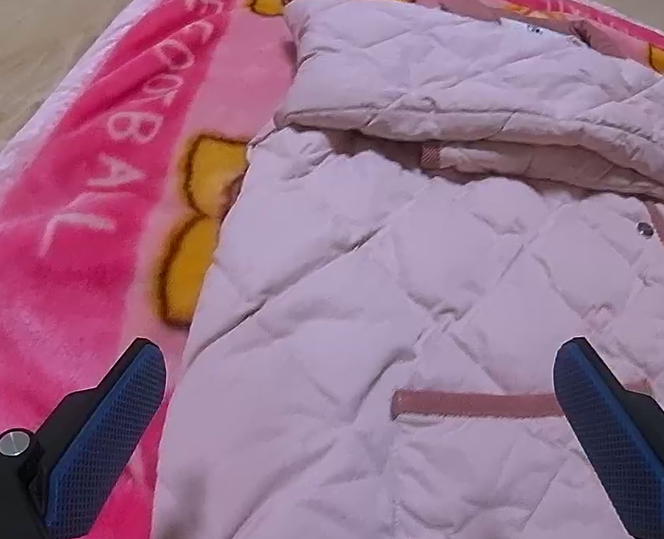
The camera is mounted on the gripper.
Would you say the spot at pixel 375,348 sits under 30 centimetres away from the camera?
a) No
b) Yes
b

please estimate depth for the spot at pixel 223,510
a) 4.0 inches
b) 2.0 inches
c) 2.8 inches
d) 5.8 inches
d

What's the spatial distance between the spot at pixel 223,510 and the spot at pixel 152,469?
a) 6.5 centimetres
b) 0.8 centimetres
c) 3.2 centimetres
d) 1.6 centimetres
a

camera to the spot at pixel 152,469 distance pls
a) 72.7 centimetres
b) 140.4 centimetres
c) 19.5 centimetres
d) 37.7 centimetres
c

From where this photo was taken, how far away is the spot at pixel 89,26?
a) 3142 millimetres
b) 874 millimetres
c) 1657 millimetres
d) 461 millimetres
d

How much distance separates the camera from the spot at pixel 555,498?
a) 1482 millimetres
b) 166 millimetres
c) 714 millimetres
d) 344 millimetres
b

